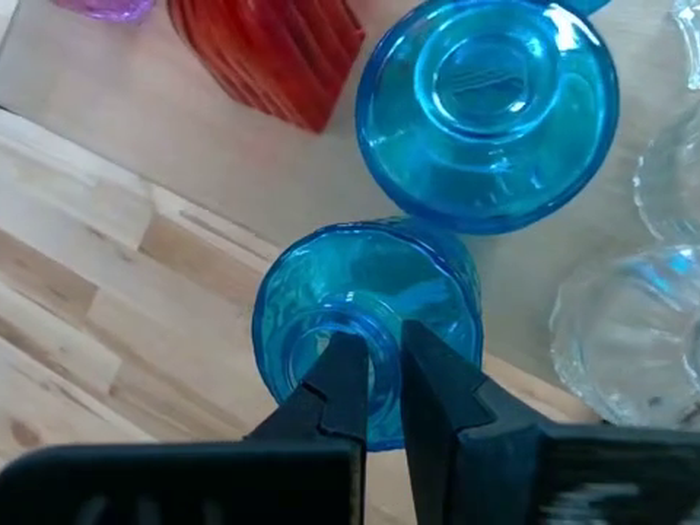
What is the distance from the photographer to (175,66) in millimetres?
234

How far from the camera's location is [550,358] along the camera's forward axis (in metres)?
0.199

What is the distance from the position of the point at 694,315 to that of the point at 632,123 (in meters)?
0.097

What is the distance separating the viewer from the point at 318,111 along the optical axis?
20.8 cm

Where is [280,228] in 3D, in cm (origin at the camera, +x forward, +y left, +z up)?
(22.2, 3.3, 1.6)

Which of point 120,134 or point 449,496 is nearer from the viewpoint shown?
point 449,496

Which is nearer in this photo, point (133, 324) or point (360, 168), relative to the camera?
point (360, 168)

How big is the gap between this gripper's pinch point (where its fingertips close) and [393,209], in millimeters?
112

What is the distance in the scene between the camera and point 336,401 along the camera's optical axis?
2.65 inches

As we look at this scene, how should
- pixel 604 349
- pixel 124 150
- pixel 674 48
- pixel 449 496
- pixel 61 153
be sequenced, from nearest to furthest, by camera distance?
pixel 449 496 → pixel 604 349 → pixel 674 48 → pixel 124 150 → pixel 61 153

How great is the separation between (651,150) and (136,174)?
23.4 centimetres

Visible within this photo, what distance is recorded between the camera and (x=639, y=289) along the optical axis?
0.147m

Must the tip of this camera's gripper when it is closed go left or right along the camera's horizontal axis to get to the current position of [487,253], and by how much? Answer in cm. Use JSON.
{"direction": "right", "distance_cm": 5.2}

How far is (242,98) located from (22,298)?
0.337 metres

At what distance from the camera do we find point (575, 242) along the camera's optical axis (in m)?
0.198

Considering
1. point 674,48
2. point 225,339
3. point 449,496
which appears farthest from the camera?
point 225,339

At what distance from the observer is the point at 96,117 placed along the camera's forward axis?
0.794 feet

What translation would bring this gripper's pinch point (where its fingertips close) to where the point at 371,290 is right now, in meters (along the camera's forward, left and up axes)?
(0.006, 0.002, 0.012)

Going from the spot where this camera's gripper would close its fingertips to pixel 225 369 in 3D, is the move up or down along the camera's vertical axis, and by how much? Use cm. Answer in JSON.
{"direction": "down", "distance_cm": 6.9}

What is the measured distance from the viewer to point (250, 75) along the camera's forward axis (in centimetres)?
17.5

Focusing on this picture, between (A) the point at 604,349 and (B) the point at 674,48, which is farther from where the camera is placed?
(B) the point at 674,48

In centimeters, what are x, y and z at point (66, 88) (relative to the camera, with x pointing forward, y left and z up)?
(24.6, 15.2, 9.4)

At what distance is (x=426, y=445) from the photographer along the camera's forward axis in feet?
0.240

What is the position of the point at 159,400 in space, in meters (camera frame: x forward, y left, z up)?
(0.389, 0.160, -0.116)

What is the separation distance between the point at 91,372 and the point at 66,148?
0.202 meters

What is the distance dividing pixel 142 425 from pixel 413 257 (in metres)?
0.362

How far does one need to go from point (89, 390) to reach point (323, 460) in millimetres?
442
